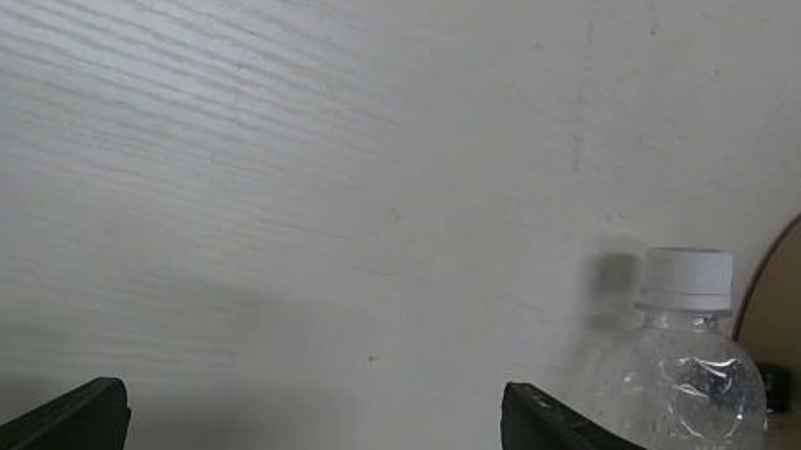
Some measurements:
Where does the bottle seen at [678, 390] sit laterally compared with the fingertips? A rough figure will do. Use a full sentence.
The left/right displacement of the bottle seen at [678, 390] relative to the tool tip is 129 mm to the right.

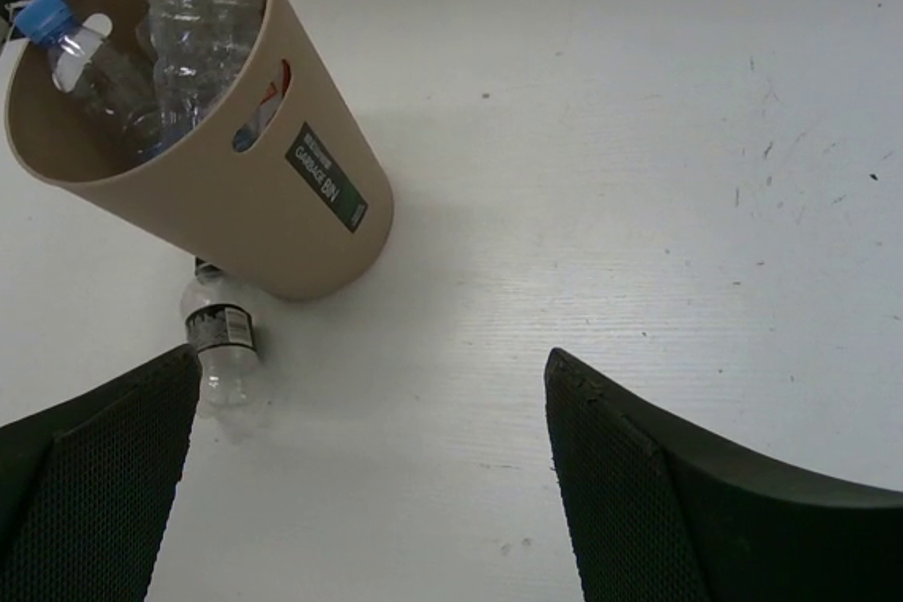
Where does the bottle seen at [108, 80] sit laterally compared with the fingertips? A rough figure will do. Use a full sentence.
The left/right displacement of the bottle seen at [108, 80] relative to the tool tip is 194 mm to the left.

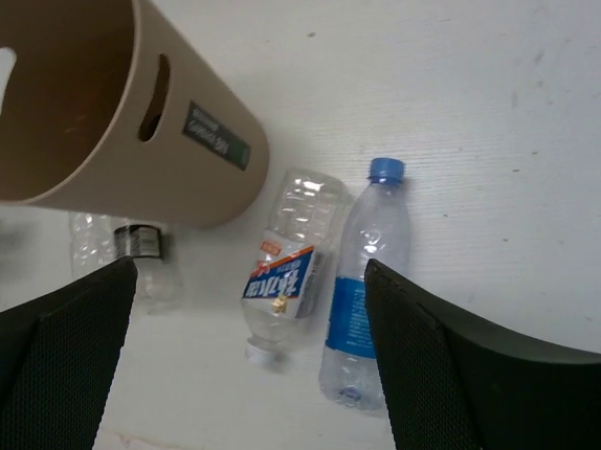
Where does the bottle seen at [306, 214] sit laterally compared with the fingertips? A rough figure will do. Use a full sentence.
The left/right displacement of the bottle seen at [306, 214] relative to the tool tip is 47 mm to the right.

